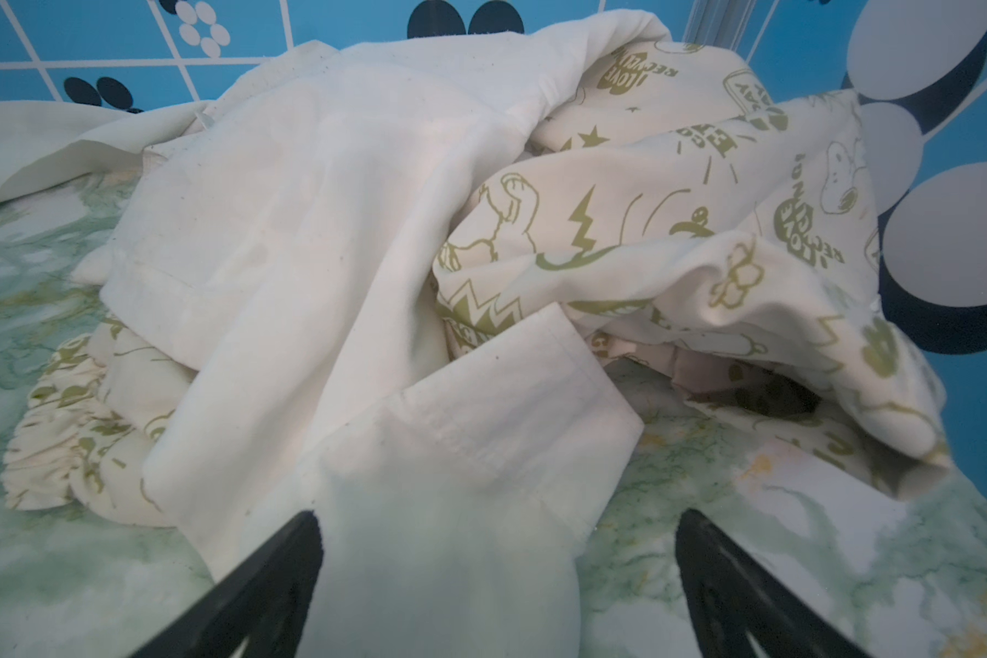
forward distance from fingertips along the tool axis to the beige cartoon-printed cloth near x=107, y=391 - 2.6 in.
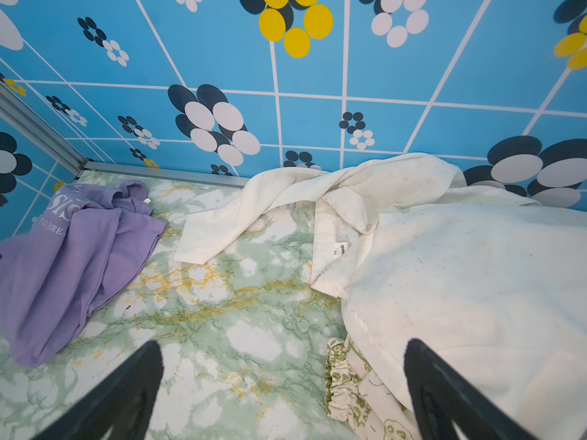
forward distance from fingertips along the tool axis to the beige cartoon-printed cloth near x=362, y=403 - 3.8 in.
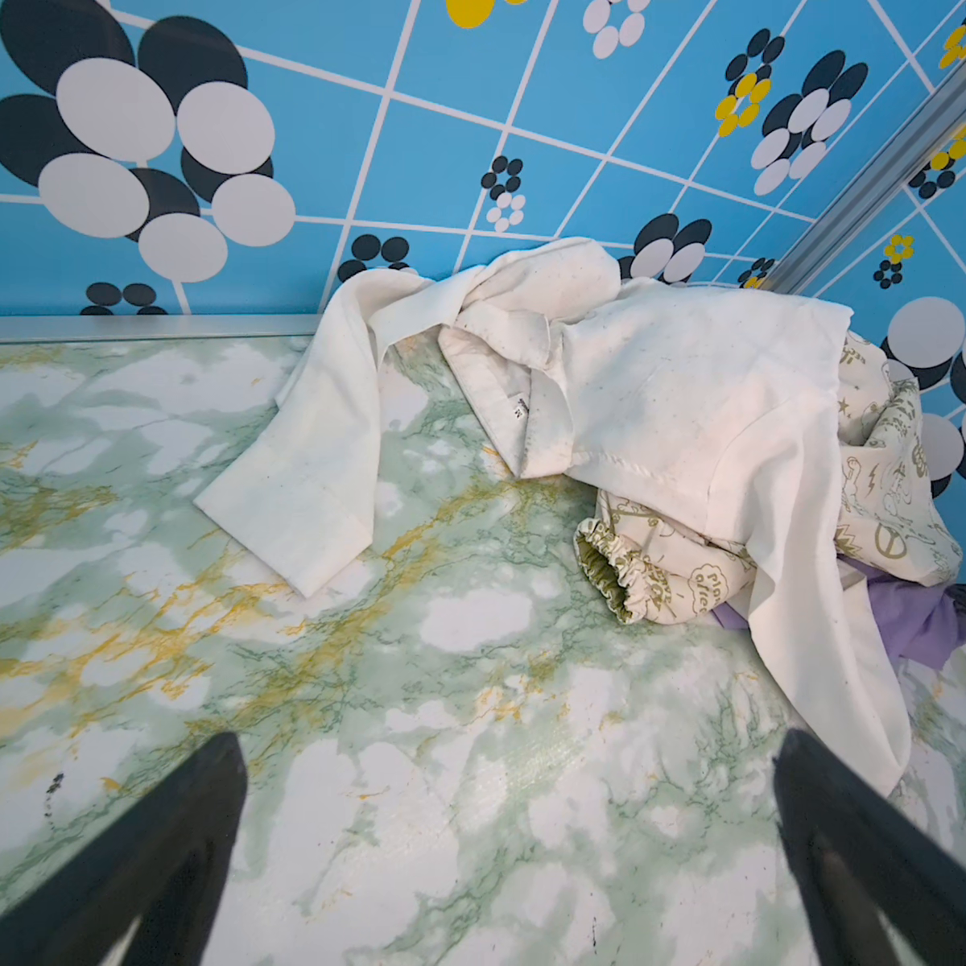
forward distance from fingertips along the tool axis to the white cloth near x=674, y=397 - 13.7 in.
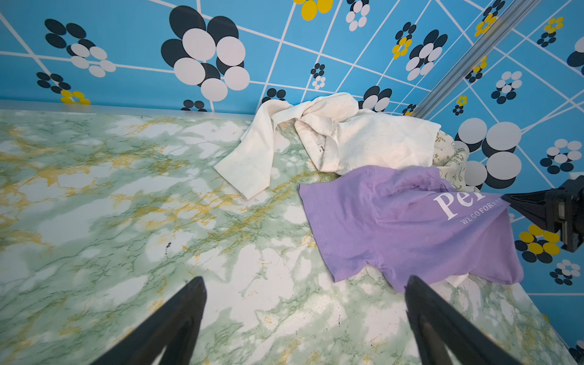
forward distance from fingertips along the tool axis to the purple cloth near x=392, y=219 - 11.0 in.
